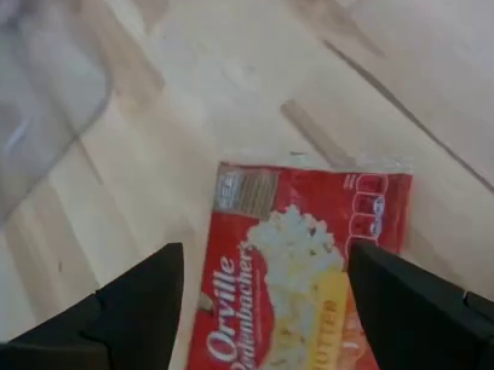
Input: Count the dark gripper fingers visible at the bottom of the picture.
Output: Two gripper fingers
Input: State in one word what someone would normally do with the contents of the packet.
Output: Eat
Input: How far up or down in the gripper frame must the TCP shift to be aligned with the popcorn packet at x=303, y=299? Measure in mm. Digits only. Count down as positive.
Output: +56
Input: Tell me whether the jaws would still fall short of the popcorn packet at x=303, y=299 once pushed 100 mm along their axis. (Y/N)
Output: N.
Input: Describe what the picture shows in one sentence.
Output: A red Orville Redenbacher's popcorn packet lies on a pale wood-grain surface between two dark gripper fingers, with part of a clear object at the upper left.
